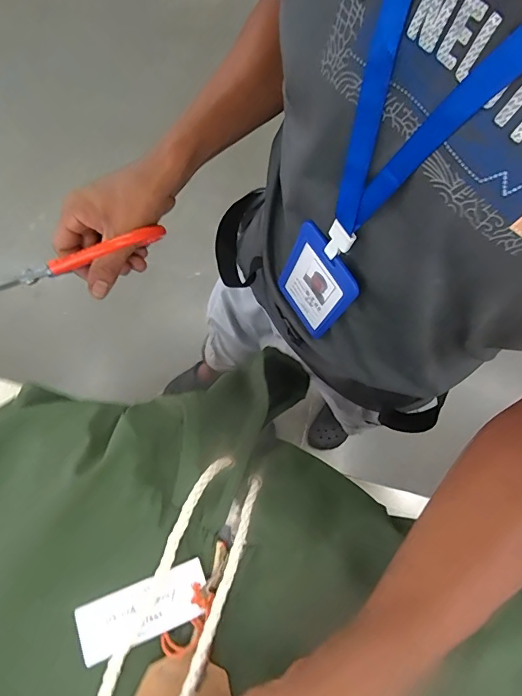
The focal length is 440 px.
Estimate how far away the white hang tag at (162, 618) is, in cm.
28.1
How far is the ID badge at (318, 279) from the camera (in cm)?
36.8
